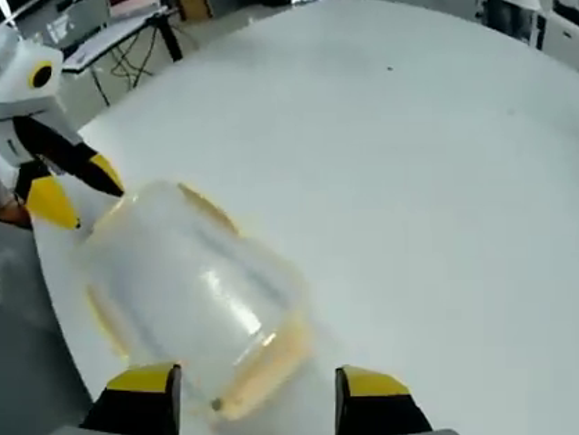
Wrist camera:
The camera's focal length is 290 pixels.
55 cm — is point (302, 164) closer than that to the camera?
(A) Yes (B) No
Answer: (A)
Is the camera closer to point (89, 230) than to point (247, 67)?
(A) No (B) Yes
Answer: (B)
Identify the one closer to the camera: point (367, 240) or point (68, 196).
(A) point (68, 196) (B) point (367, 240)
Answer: (B)
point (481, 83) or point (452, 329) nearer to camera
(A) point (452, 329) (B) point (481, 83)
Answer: (A)
